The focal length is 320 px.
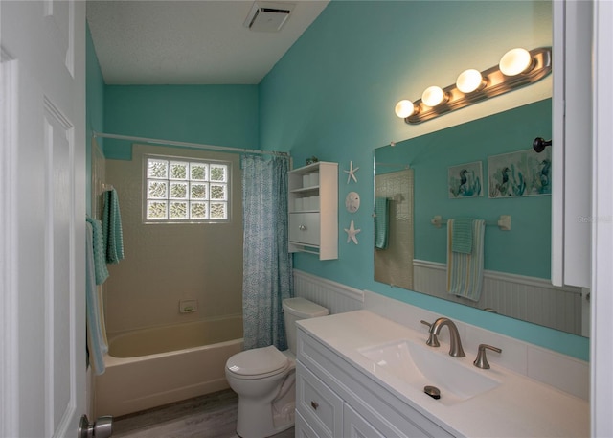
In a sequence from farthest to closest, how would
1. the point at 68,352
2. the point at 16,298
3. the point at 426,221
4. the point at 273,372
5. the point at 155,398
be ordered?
the point at 155,398, the point at 273,372, the point at 426,221, the point at 68,352, the point at 16,298

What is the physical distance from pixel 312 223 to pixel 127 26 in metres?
1.80

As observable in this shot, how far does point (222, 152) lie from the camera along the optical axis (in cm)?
349

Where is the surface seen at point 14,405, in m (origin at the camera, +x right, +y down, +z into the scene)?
(-0.35, 0.22, 0.38)

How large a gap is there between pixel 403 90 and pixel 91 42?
2124 millimetres

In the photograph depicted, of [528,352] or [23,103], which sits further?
[528,352]

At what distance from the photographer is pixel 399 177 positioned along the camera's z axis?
1.69m

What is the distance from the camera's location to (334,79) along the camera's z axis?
2.24 metres

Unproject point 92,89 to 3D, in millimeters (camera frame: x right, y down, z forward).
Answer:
(-1471, -889, 2188)

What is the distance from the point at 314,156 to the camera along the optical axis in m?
2.47

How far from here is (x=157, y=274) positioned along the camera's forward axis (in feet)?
10.4

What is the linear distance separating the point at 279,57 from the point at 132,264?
2.41 meters

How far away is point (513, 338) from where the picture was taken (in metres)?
1.17

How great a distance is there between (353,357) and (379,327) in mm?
406

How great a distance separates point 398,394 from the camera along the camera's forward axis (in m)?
1.01

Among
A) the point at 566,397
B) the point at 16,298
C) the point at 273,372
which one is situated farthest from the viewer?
the point at 273,372

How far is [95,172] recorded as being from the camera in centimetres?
224

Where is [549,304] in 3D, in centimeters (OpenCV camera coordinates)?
(82, 29, 108)

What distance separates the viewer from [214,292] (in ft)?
11.3

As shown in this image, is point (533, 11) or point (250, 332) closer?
point (533, 11)

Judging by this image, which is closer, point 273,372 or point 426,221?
point 426,221

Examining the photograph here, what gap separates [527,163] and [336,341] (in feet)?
3.38

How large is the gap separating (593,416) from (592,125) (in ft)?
1.20
